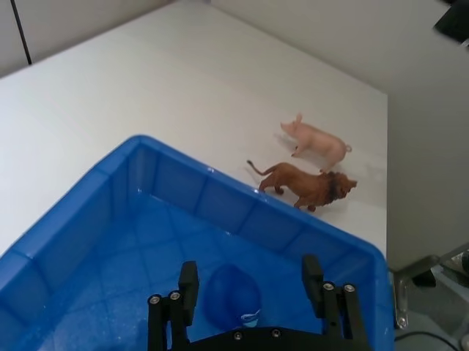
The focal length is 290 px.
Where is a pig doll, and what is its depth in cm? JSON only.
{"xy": [323, 142], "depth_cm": 37.0}
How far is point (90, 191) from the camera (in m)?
0.195
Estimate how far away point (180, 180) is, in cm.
25.4
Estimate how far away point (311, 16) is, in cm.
58.7
